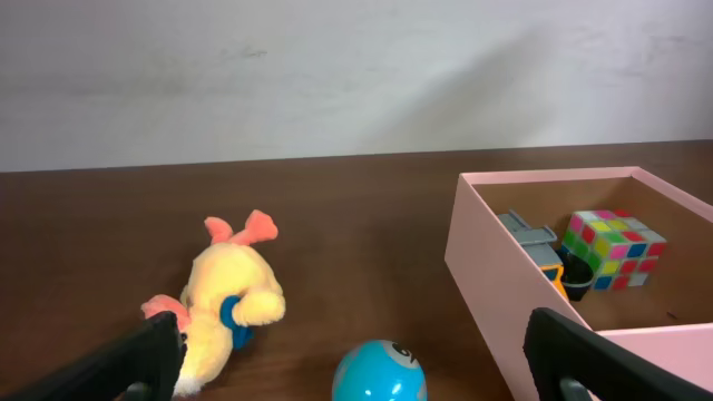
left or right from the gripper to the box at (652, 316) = right
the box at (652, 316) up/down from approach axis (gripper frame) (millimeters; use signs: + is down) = +164
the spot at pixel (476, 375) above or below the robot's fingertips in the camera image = below
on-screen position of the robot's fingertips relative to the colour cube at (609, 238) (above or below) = below
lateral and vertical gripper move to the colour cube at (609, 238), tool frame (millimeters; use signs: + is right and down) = (+231, +103)
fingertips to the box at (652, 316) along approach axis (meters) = 0.17
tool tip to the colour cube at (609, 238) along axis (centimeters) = 21
